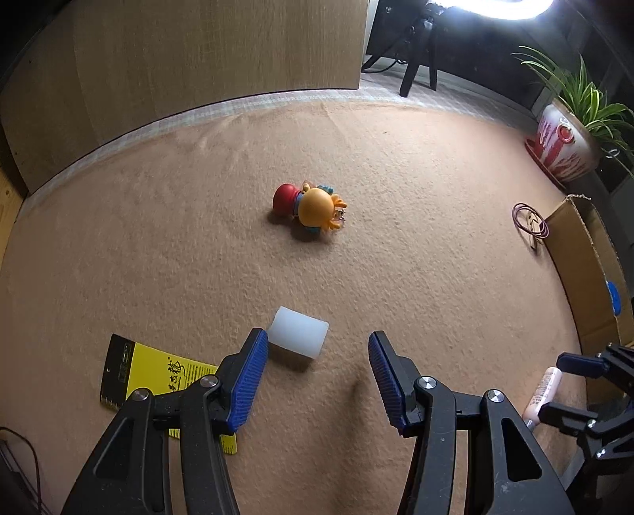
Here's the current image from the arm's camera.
How broad is the small red-orange toy, in mm? Leave out the unit. Answer: 29
the depth at the small red-orange toy, in mm? Leave out the unit. Answer: 161
